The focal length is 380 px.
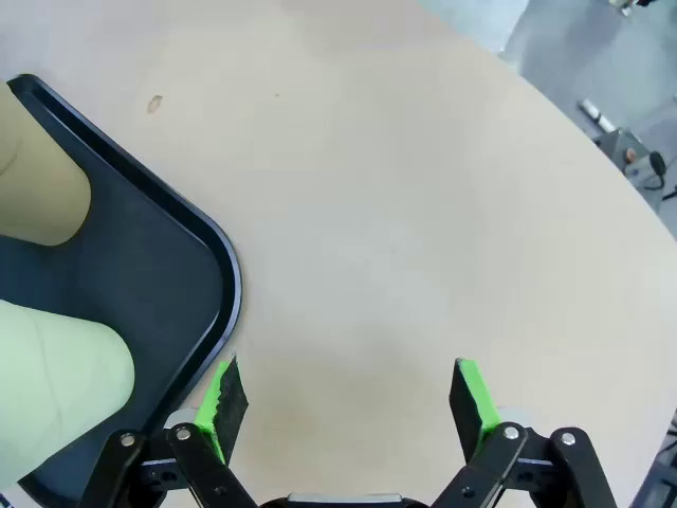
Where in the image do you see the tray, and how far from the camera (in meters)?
(217, 265), 0.241 meters

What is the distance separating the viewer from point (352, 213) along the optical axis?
0.262 m

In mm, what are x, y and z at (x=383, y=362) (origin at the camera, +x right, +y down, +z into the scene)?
(26, 65, 249)

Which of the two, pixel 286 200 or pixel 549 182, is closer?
pixel 286 200

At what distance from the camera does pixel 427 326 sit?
25.7cm

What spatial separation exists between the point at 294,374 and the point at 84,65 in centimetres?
31.8

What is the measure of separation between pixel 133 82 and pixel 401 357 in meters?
0.298

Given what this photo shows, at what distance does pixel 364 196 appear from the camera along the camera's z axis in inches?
10.43

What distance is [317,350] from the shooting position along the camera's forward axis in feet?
0.803

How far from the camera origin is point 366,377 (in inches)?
9.69

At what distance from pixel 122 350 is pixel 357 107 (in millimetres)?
239

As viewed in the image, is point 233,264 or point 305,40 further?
point 305,40

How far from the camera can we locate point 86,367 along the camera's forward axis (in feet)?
0.510

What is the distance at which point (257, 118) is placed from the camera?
26.3 cm

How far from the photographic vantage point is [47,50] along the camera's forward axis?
0.248m

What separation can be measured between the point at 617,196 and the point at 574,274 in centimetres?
10.6

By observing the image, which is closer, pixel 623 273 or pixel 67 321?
pixel 67 321

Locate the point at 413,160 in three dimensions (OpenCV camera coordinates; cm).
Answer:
(5.1, -7.7, 27.5)
